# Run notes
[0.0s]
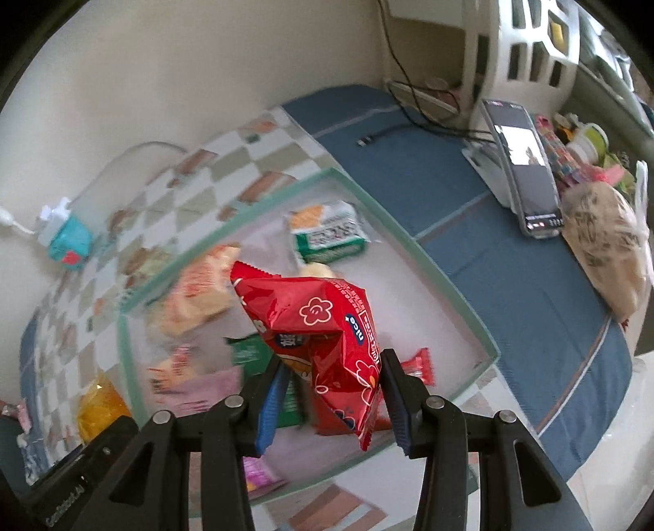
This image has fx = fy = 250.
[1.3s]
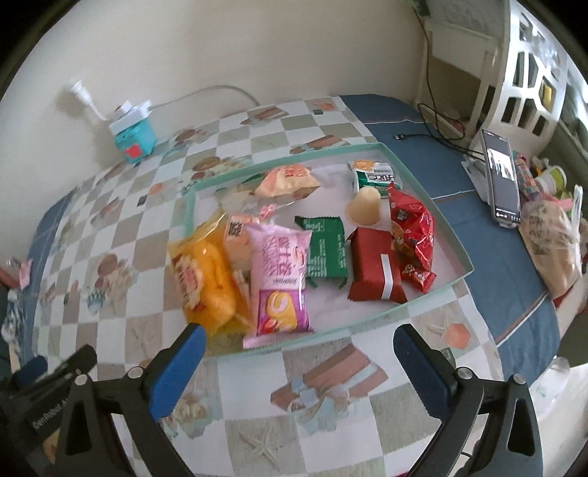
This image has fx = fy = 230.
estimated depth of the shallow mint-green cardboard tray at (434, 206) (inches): 9.1
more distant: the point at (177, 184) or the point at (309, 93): point at (309, 93)
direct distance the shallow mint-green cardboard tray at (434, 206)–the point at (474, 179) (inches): 6.8
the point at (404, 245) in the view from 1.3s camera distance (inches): 8.1
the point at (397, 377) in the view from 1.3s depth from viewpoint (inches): 6.6
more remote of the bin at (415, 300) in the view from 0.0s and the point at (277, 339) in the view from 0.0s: bin at (415, 300) in the view from 0.0s
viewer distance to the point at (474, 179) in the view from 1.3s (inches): 11.3
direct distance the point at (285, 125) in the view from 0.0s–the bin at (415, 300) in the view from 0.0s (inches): 13.2
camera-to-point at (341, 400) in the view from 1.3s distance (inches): 6.5
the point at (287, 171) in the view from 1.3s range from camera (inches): 8.8
